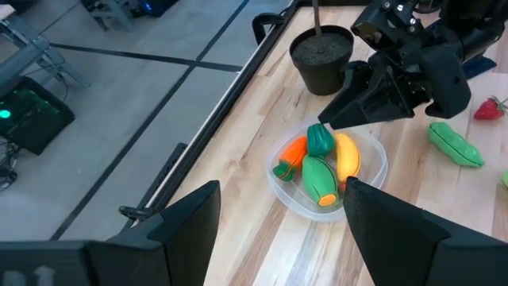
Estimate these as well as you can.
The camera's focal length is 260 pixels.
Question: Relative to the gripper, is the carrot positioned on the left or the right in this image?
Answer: Right.

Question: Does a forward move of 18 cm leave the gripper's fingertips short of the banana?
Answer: Yep.

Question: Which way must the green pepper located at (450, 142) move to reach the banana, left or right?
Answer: Left.

